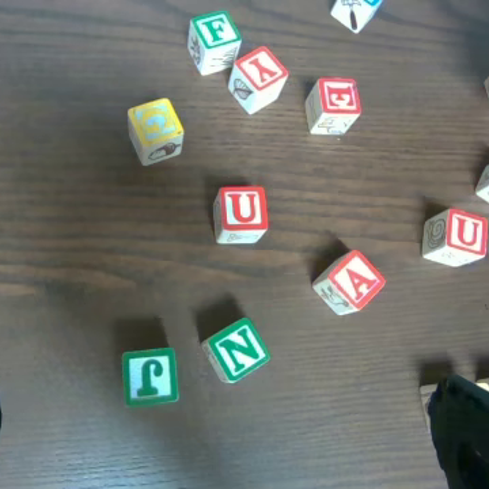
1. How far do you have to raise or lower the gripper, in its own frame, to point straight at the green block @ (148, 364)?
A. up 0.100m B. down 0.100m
B
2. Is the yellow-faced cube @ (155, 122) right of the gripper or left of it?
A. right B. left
B
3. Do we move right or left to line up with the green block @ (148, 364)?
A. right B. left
B
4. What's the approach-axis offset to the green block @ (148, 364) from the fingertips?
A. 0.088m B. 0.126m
B
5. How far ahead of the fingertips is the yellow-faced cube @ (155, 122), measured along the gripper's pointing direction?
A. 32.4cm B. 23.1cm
B
